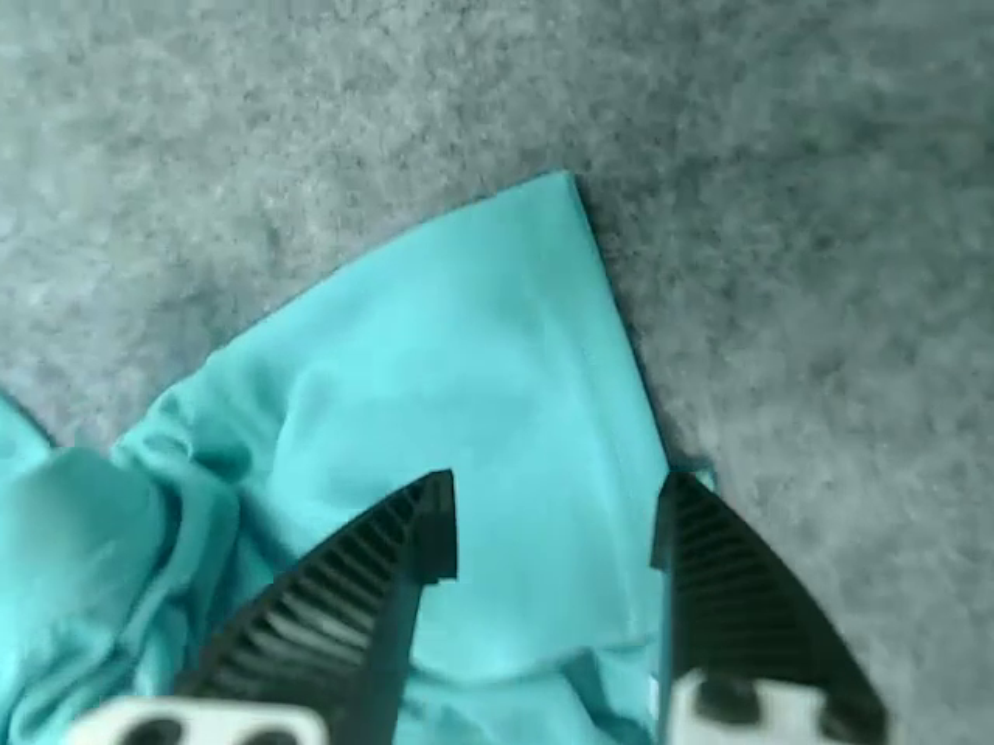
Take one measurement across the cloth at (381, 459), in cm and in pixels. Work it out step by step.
Physical size ≈ 12.2 cm
Edges: (47, 459), (665, 459)
Size in pixels = 665 - 47 = 618 px
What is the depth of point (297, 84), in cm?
16.0
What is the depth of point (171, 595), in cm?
14.5
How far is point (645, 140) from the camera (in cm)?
15.0
